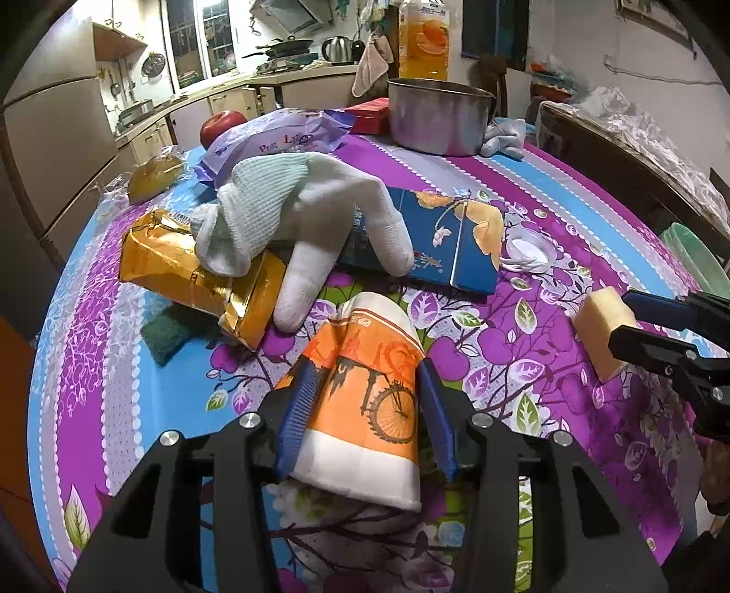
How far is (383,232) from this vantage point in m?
0.140

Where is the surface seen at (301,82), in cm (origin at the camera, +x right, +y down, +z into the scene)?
(-33.8, -111.1, 107.4)

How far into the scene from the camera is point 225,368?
0.135 metres

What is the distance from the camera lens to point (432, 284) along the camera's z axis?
0.171 meters

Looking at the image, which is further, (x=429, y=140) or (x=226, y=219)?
(x=429, y=140)

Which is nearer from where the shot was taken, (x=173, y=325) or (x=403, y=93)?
(x=173, y=325)

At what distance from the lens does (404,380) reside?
0.350ft

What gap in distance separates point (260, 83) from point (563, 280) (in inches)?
74.73

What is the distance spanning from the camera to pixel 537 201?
9.57 inches

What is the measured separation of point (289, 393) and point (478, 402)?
0.089 m

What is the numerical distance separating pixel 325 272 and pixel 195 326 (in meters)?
0.087

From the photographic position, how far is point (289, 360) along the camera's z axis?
0.139 m

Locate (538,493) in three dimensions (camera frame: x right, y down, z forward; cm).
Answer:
(4.9, 5.6, 5.5)

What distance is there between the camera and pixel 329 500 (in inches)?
3.76

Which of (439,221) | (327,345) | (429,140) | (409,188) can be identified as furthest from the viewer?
(429,140)

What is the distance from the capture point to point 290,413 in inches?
3.19

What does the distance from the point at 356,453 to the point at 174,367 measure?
0.401 feet
